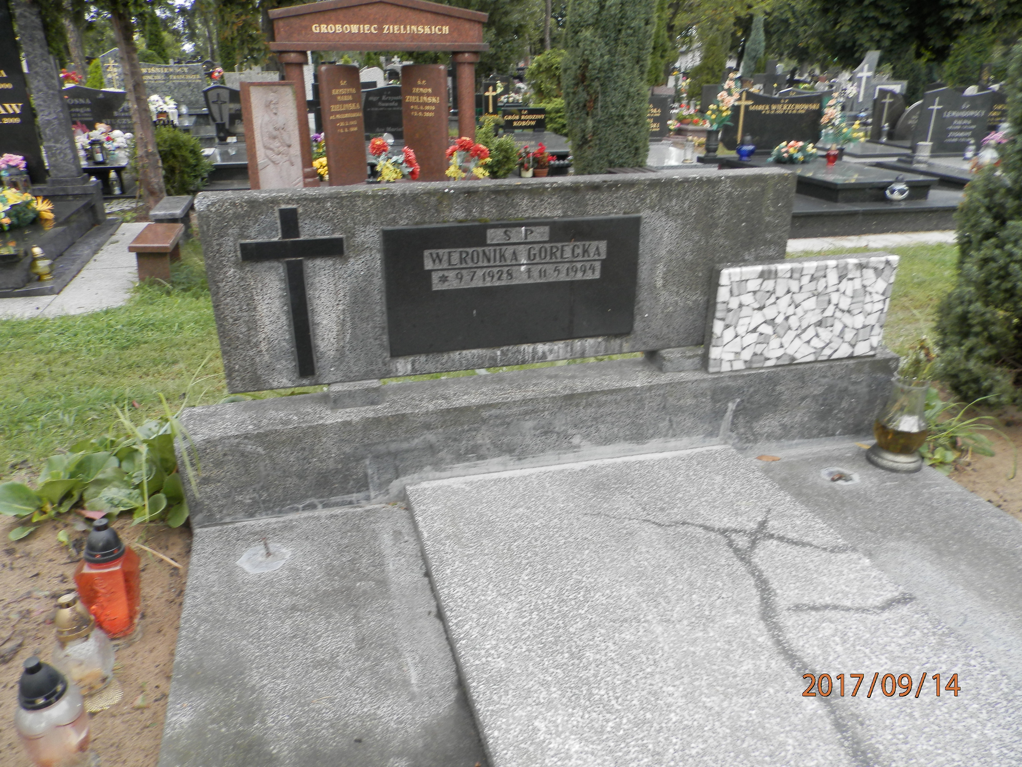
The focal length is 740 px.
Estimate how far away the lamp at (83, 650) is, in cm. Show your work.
Edge pixels: (57, 602), (112, 677)
Actual size ≈ 17.6 cm
Size in pixels = √((112 − 57)² + (677 − 602)²) = 93 px
Distance = focal length × actual size ÷ size in pixels = 740 × 17.6 ÷ 93 = 140.0 cm
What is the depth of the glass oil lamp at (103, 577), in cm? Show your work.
Edge pixels: (105, 518), (109, 636)
Actual size ≈ 24.2 cm
Size in pixels = √((109 − 105)² + (636 − 518)²) = 118 px
Distance = focal length × actual size ÷ size in pixels = 740 × 24.2 ÷ 118 = 151.8 cm
